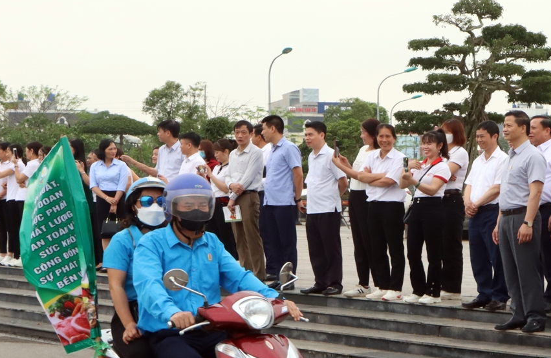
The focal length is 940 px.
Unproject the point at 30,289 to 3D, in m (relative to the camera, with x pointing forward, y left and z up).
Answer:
(13.61, 3.61, -1.62)

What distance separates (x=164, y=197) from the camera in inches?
205

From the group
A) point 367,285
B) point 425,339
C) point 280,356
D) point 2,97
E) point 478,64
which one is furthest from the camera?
point 2,97

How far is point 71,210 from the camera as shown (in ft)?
17.7

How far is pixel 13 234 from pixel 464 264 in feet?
24.6

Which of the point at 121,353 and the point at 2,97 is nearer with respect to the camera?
the point at 121,353

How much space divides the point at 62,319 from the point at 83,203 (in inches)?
26.6

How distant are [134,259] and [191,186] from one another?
1.56ft

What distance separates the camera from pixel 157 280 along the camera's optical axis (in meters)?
4.65

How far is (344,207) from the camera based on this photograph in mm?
37508

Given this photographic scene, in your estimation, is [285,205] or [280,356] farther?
[285,205]

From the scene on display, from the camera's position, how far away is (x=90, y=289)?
526cm

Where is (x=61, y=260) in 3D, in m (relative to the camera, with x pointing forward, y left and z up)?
(5.40, 1.25, -0.47)

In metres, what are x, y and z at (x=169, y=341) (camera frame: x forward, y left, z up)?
(4.53, 0.52, -0.80)

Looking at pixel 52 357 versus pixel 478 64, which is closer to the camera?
pixel 52 357

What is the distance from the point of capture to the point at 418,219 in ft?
31.7

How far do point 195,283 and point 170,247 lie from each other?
23 centimetres

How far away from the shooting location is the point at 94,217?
13142 millimetres

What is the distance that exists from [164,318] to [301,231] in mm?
23472

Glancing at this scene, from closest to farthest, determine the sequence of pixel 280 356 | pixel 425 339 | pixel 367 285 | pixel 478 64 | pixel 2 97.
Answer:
pixel 280 356 → pixel 425 339 → pixel 367 285 → pixel 478 64 → pixel 2 97

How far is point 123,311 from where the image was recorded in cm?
482

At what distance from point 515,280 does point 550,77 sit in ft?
102

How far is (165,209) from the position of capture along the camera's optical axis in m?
4.97
